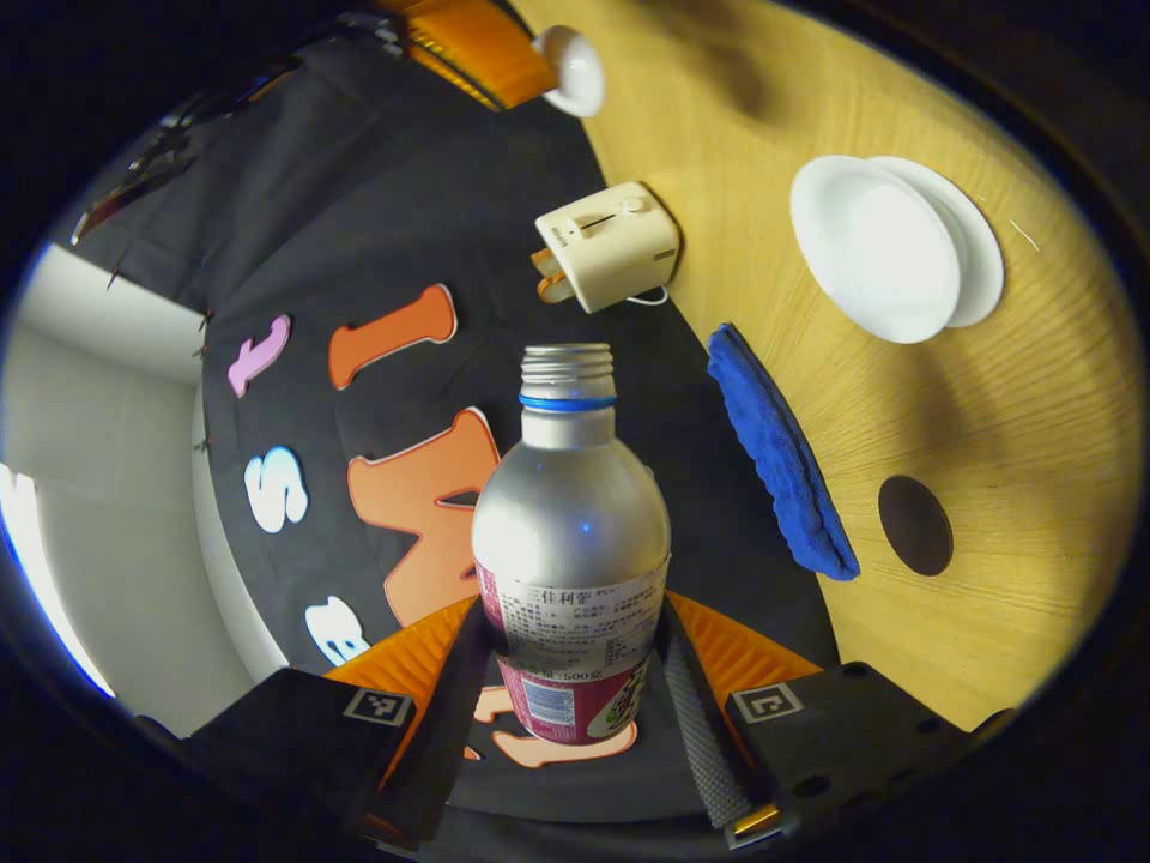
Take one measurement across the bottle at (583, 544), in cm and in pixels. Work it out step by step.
True size ≈ 5.6 cm
Edge pixels: (472, 544), (669, 544)
Size in pixels = 669 − 472 = 197 px
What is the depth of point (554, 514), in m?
0.094
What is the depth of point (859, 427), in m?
0.215
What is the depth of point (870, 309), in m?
0.095
